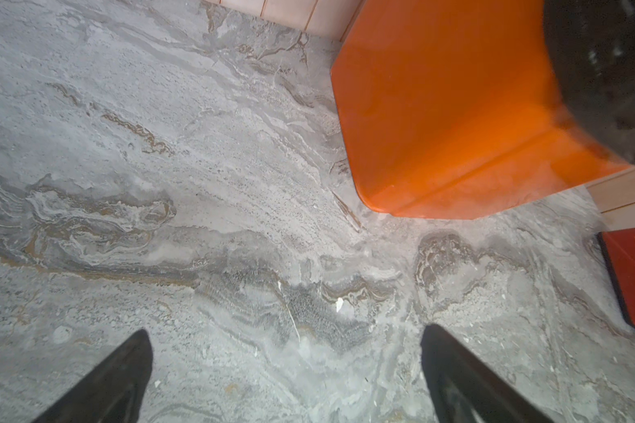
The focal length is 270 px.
Work out how the tool tip must move in its own frame to touch the orange bin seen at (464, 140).

right 14.1 centimeters, up 2.2 centimeters, forward 14.3 centimeters

